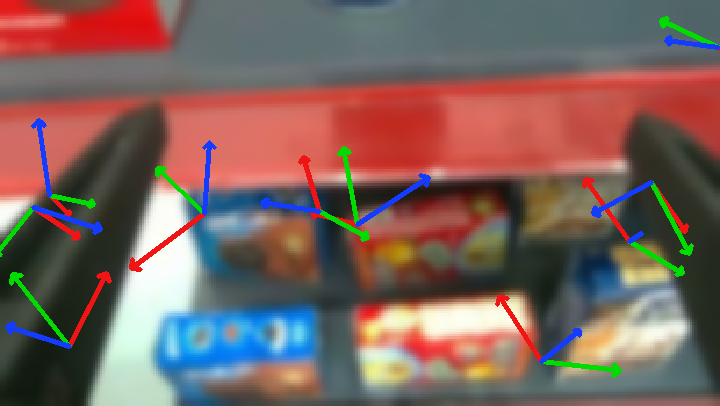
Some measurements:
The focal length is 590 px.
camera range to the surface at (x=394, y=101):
23.5 cm
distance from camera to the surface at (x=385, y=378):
52.8 cm
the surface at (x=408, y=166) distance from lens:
25.0 cm
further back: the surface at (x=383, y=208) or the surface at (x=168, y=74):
the surface at (x=383, y=208)
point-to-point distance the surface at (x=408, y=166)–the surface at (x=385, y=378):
32.5 cm
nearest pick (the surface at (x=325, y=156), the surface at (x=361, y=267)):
the surface at (x=325, y=156)
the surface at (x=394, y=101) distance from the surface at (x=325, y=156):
3.7 cm
